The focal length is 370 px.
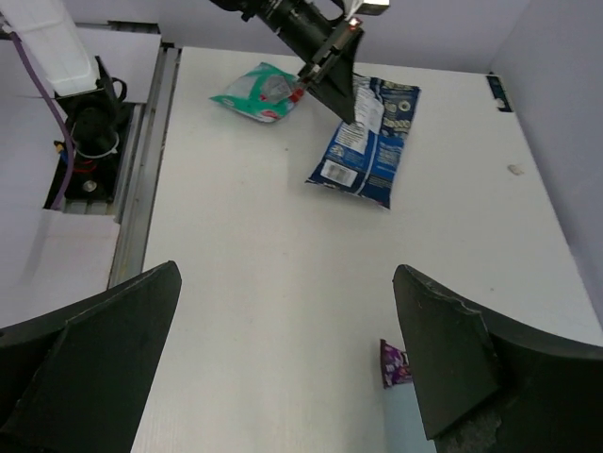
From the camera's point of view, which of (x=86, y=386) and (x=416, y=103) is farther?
(x=416, y=103)

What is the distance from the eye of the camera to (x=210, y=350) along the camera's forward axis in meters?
0.485

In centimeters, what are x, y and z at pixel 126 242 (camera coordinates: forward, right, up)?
(54.6, -26.0, -1.5)

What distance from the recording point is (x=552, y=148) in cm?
69.3

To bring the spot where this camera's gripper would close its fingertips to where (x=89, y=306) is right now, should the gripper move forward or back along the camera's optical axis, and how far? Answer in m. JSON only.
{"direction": "back", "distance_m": 0.053}

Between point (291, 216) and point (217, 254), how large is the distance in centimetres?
13.2

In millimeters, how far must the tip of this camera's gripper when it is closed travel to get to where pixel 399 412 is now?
394

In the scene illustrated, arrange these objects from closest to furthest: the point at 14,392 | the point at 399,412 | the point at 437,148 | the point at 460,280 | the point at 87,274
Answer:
the point at 14,392, the point at 399,412, the point at 87,274, the point at 460,280, the point at 437,148

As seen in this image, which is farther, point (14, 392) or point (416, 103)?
point (416, 103)

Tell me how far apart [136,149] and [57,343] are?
0.616 meters

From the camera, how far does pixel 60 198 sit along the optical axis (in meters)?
0.546

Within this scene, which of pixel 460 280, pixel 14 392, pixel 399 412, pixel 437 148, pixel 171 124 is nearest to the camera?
pixel 14 392

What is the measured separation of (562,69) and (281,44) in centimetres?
55.0

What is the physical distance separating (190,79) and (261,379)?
56.1 centimetres

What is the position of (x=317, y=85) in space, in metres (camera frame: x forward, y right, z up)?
(0.501, 0.021, 0.199)

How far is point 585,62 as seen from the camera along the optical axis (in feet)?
2.046

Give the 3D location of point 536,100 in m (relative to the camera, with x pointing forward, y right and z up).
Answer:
(0.728, 0.469, 0.262)

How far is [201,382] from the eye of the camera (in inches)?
18.36

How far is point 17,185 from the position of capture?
0.561 m

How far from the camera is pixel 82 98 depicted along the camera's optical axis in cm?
48.6

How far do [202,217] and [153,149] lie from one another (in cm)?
16.2

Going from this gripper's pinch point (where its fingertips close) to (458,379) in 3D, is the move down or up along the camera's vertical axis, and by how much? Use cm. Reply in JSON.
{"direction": "down", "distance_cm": 2.0}

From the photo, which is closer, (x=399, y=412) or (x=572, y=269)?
(x=399, y=412)

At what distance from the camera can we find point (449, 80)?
0.807 m

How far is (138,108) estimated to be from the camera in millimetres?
664

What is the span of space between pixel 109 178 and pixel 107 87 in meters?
0.140

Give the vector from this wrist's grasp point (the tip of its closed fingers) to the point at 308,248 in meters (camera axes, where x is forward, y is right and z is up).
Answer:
(0.424, 0.017, -0.009)
